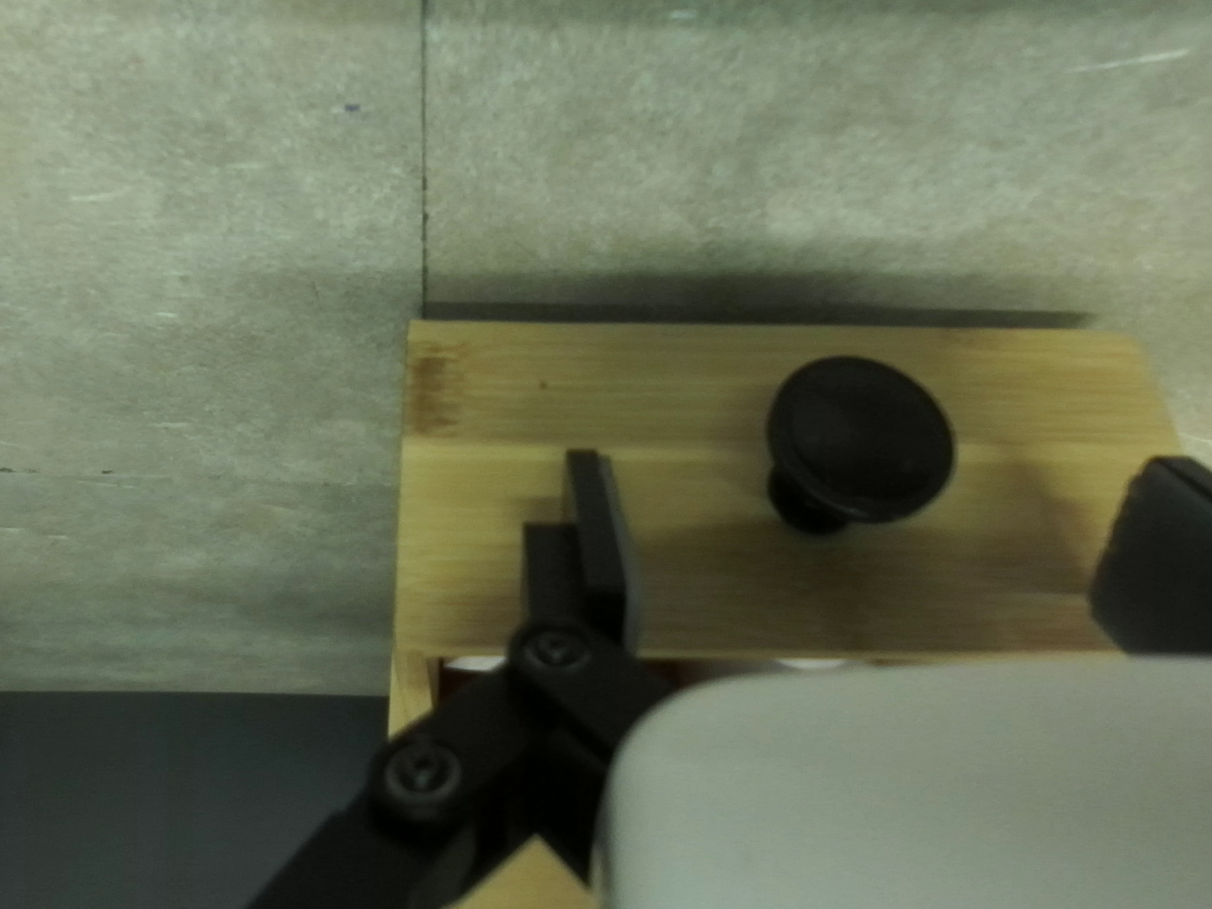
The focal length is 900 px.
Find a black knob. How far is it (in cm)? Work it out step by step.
Location: (858, 431)
Opposite edges: (770, 456), (948, 422)
Size in pixels = √((948 − 770)² + (456 − 422)²) = 181 px
Real size ≈ 3.4 cm
Distance = focal length × real size ÷ size in pixels = 900 × 3.4 ÷ 181 = 16.9 cm
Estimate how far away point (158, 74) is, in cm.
14.2
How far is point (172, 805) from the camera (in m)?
0.538
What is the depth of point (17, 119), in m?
0.150
